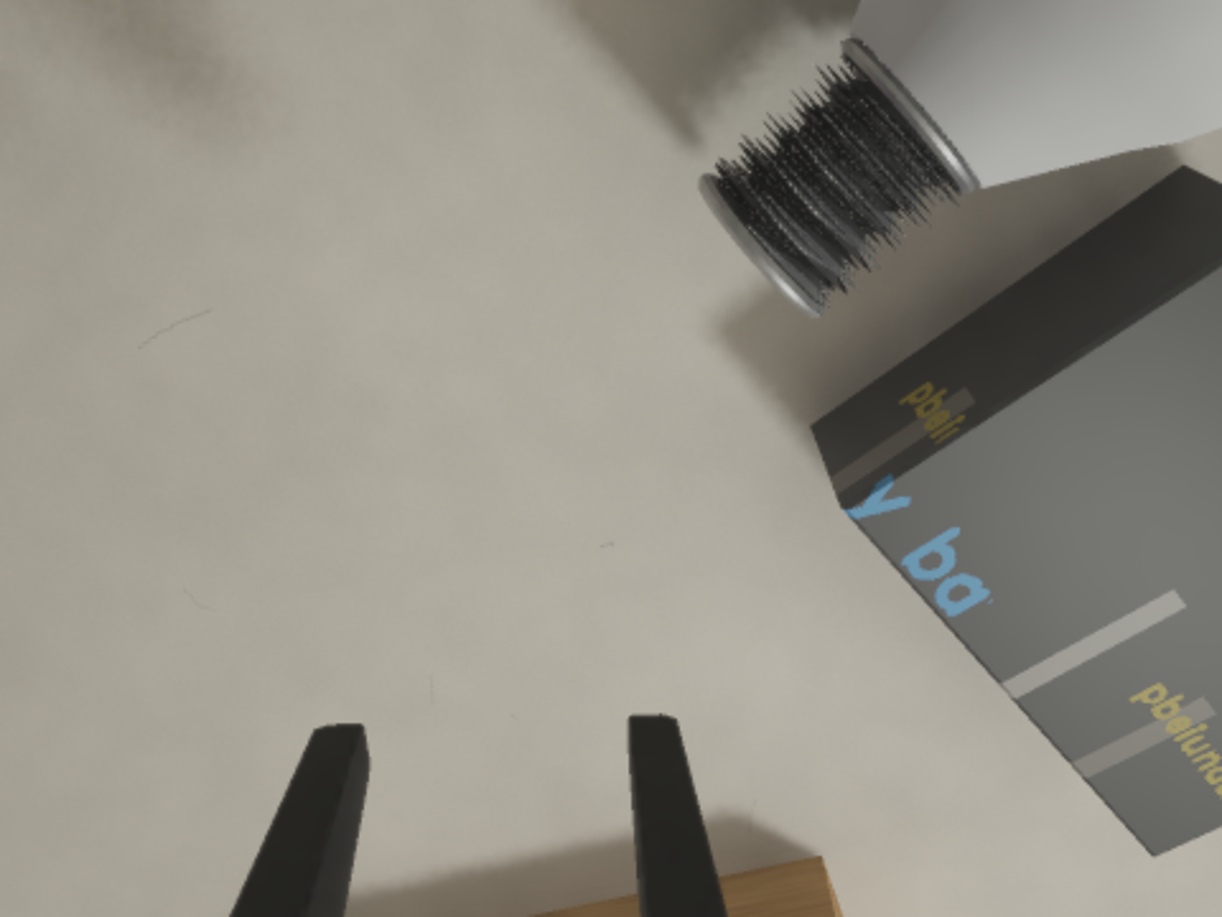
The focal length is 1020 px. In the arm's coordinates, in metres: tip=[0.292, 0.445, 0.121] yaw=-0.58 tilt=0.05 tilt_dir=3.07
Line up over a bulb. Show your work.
Bulb: at (999, 110)
Going straight down, the gripper lands at: (537, 421)
Offset right in the picture ≈ 0.057 m
Offset up in the picture ≈ 0.060 m
Picture right, in the arm's axes = (cos(yaw), sin(yaw)) = (cos(-0.58), sin(-0.58)) = (0.836, -0.548)
Picture up, in the arm's axes = (-sin(yaw), cos(yaw)) = (0.548, 0.836)
Move = offset right · picture right + offset up · picture up = 0.057 · (0.836, -0.548) + 0.060 · (0.548, 0.836) = (0.081, 0.019) m
New position = tip + move = (0.292, 0.445) + (0.081, 0.019) = (0.373, 0.464) m
Length of the move = √(0.081² + 0.019²) = 0.083 m
Lined up before moving (within 0.02 m)? 0.083 ≥ 0.02, so no
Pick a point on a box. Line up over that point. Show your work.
Box: at (1149, 508)
Going straight down, the gripper lands at: (537, 421)
Offset right in the picture ≈ 0.095 m
Offset up in the picture ≈ -0.002 m
Picture right, in the arm's axes = (cos(yaw), sin(yaw)) = (cos(-0.58), sin(-0.58)) = (0.836, -0.548)
Picture up, in the arm's axes = (-sin(yaw), cos(yaw)) = (0.548, 0.836)
Move = offset right · picture right + offset up · picture up = 0.095 · (0.836, -0.548) + (-0.002) · (0.548, 0.836) = (0.078, -0.054) m
New position = tip + move = (0.292, 0.445) + (0.078, -0.054) = (0.370, 0.391) m
Length of the move = √(0.078² + (-0.054)²) = 0.095 m
Lined up before moving (within 0.02 m)? 0.095 ≥ 0.02, so no
